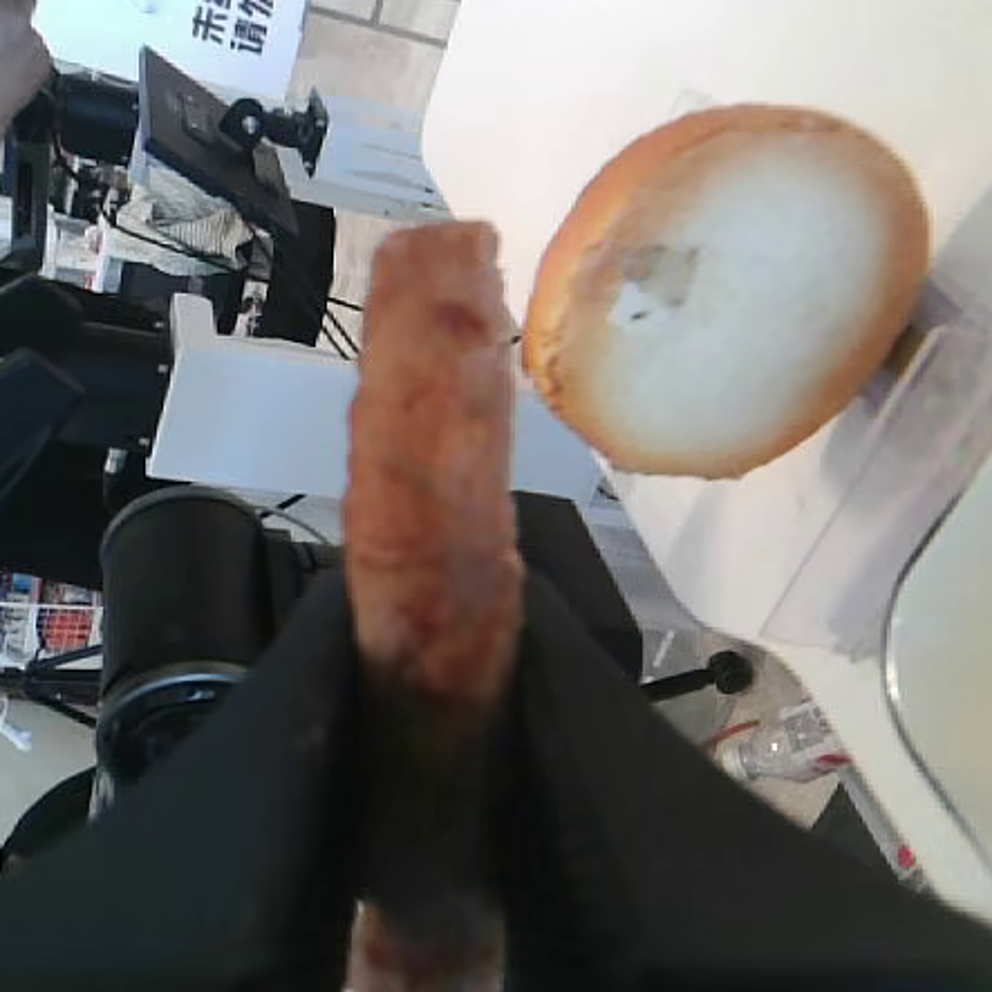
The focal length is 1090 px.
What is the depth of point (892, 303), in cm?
26.8
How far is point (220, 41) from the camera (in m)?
2.75
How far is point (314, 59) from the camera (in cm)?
290.4
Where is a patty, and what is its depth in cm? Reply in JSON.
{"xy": [431, 498], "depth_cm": 9.6}
